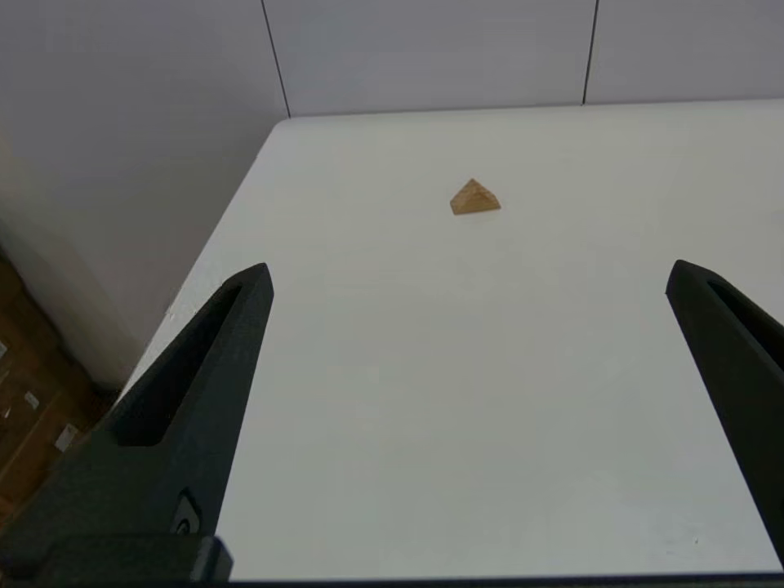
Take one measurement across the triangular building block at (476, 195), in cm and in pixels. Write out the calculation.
True span: about 4.0 cm
Opposite edges: (452, 199), (491, 193)
Span in pixels = sqrt((491 - 452)^2 + (199 - 193)^2) = 39 px
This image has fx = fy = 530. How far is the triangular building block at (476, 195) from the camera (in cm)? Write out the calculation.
Depth = focal length * true span / span in pixels = 530 * 4.0 / 39 = 54.4 cm
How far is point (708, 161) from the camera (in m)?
0.579
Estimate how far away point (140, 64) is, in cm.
68.6
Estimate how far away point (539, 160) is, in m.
0.597
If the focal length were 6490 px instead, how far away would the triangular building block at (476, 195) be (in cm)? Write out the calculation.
Depth = focal length * true span / span in pixels = 6490 * 4.0 / 39 = 665.6 cm
